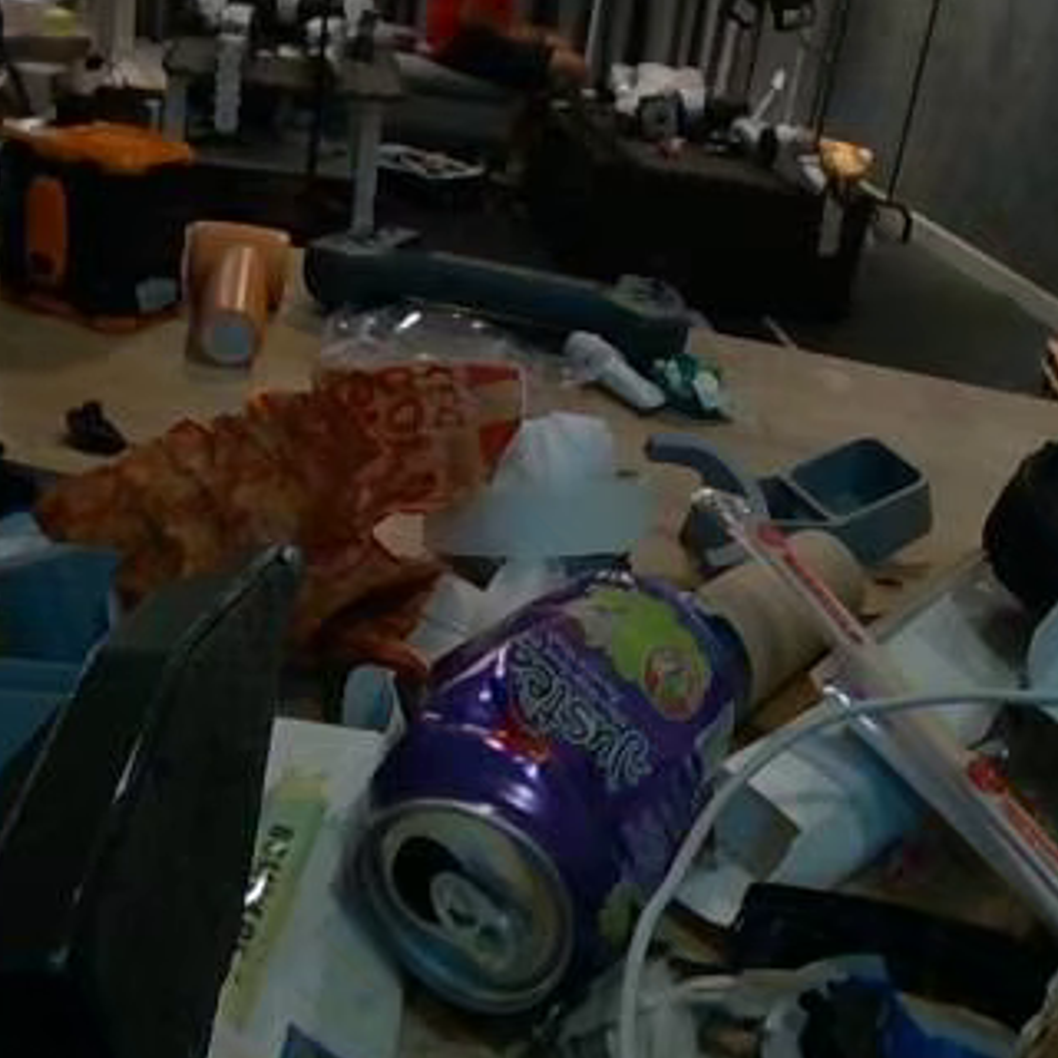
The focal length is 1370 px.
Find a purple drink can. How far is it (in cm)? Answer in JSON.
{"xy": [537, 795], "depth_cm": 28.6}
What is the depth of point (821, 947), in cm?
31.5
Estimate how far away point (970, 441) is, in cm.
70.6
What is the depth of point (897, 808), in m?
0.36
